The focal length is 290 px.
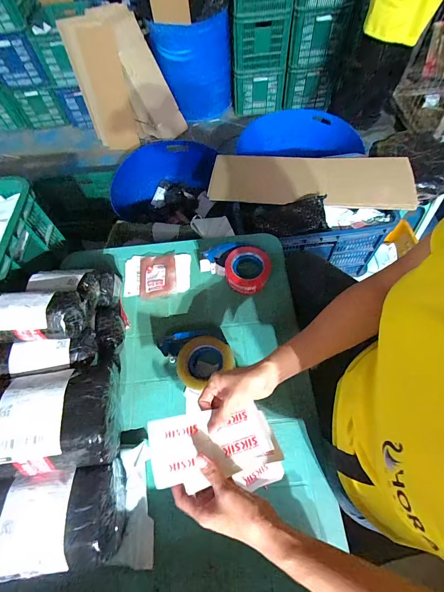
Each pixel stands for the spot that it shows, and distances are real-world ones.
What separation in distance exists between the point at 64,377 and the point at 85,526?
0.721 feet

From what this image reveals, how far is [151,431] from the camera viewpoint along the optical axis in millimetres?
415

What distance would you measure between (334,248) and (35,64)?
6.215 ft

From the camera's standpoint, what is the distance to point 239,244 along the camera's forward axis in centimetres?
73.9

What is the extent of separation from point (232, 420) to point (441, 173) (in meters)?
1.228

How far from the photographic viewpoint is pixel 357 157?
105.8cm

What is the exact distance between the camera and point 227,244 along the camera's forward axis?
2.384ft

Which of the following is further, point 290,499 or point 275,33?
point 275,33

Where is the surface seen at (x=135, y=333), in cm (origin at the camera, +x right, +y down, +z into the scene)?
(-20.8, 9.1, 70.6)

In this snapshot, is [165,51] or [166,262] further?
[165,51]

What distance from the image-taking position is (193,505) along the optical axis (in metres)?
0.390

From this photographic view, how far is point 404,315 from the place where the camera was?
257mm

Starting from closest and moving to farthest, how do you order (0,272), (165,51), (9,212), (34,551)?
1. (34,551)
2. (0,272)
3. (9,212)
4. (165,51)

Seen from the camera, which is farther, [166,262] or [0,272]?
[166,262]

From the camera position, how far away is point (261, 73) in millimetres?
1997

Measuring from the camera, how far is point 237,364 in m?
0.639

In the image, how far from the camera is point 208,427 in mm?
438

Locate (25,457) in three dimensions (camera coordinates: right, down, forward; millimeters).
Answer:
(-291, 239, 436)

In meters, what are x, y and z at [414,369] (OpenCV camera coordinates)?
(0.155, 0.059, 0.236)

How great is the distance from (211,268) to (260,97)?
1933 millimetres

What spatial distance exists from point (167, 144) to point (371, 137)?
1442 millimetres

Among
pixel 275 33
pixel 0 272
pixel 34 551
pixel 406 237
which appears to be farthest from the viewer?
pixel 275 33

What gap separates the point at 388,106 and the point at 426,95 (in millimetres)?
252
